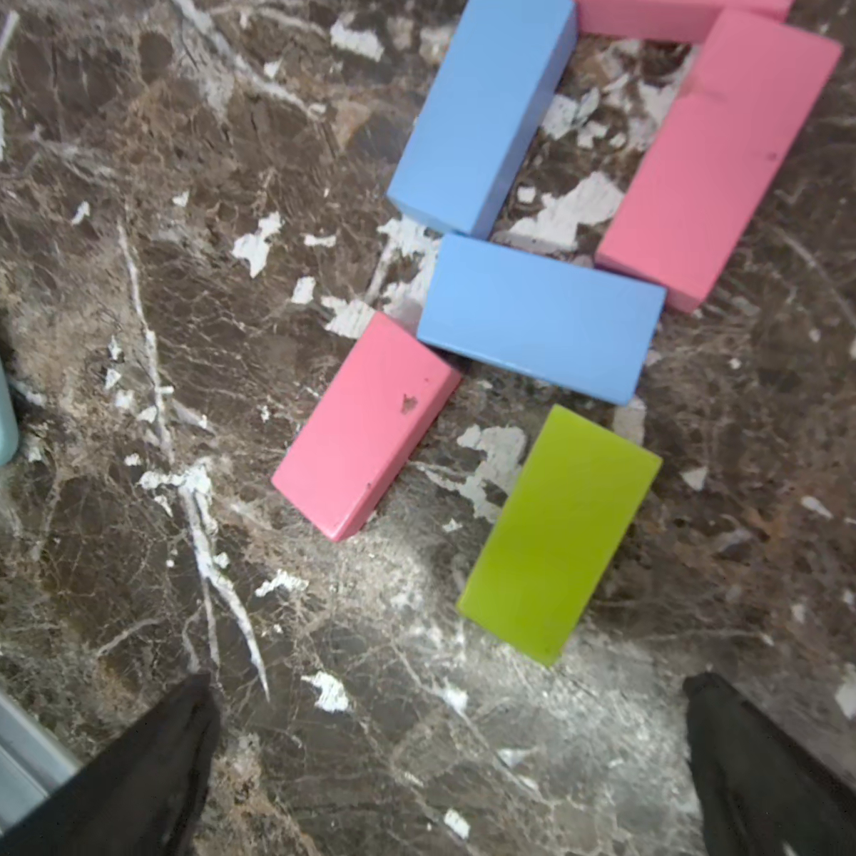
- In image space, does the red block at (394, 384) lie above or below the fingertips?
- Above
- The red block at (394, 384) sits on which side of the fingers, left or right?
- Left
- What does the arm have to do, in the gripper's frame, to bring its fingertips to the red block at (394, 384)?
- Left: 17 mm, up: 37 mm, forward: 66 mm
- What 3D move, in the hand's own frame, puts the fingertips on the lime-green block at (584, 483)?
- Right: 34 mm, up: 20 mm, forward: 43 mm
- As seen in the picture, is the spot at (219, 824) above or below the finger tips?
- Below
